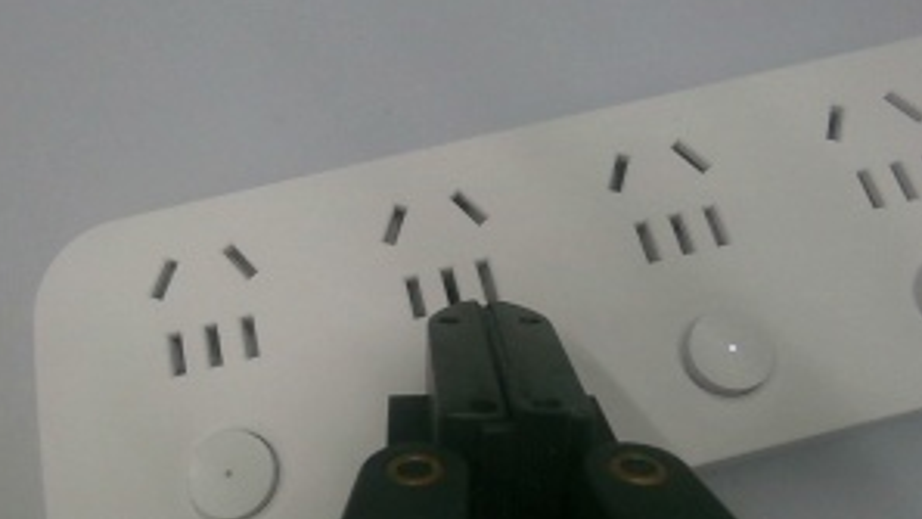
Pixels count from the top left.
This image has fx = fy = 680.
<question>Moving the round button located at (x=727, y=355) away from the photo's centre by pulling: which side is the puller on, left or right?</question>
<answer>right</answer>
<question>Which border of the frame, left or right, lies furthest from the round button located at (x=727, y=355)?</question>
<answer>left</answer>
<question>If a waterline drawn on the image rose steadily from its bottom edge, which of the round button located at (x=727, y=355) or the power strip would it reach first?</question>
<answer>the round button</answer>
